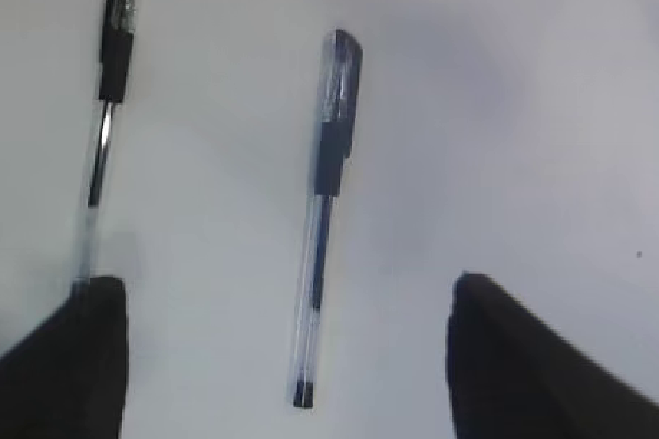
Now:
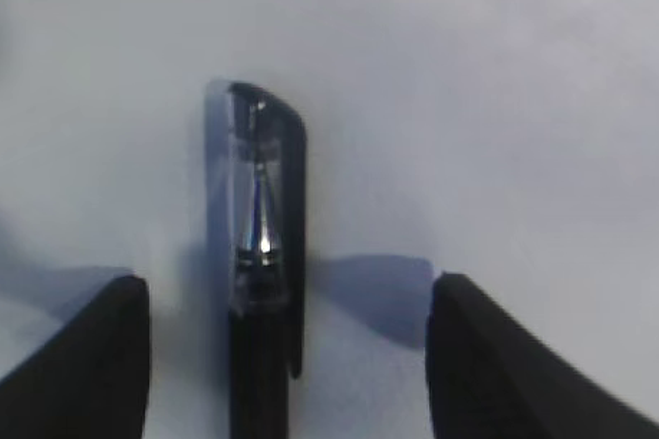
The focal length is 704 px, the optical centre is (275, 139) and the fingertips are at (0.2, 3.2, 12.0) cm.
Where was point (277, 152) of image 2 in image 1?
[349, 59]
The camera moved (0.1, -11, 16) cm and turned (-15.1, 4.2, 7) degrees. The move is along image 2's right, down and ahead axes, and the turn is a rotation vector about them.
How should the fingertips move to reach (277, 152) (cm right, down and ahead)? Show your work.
In image 1: (349, 59)
Lens distortion: small
Without the rotation = (349, 59) rotated by (15.1, -4.2, -7) degrees = (277, -144)
Shift in y = -144 - 152 = -296 px
Pixels from centre = -144 - 139 = -283 px
Depth = (focal length × move down - pixels from centre × move ahead) / shift = (704 × (-11) - (-283) × 16) / (-296) = (-7744 - (-4528)) / (-296) = -3216 / (-296) = 10.9 cm
Right of the camera = (x - centre x) × depth / focal length = (277 - 275) × 10.9 / 704 = 0.0 cm
Down from the camera = (y - centre y) × depth / focal length = (152 - 139) × 10.9 / 704 = 0.2 cm
Offset = (right, down, depth) - fingertips = (0.0, 0.2, 10.9) - (0.2, 3.2, 12.0) = (-0.2, -3.0, -1.1) cm
Is that point where the fingertips would close? no
